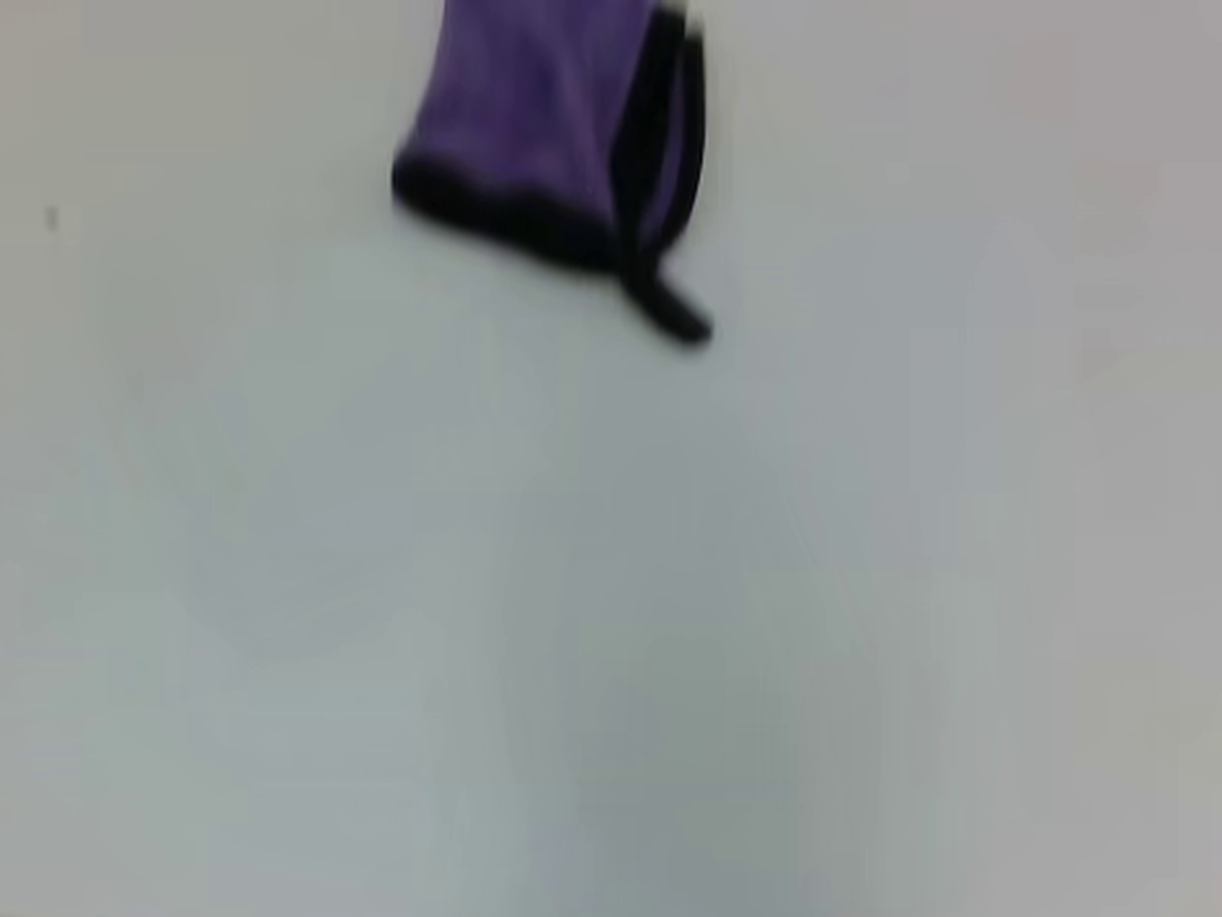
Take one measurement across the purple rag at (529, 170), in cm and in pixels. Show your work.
Physical span ≈ 10.5 cm
Opposite edges: (393, 170), (698, 170)
Span in pixels = 698 − 393 = 305 px
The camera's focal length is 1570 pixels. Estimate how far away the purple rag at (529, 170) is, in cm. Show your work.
Depth = focal length × physical span / span in pixels = 1570 × 10.5 / 305 = 54.0 cm
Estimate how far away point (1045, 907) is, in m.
0.464
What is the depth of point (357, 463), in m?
0.517
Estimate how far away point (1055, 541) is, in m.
0.506
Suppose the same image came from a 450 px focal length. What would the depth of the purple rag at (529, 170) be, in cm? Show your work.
Depth = focal length × physical span / span in pixels = 450 × 10.5 / 305 = 15.5 cm
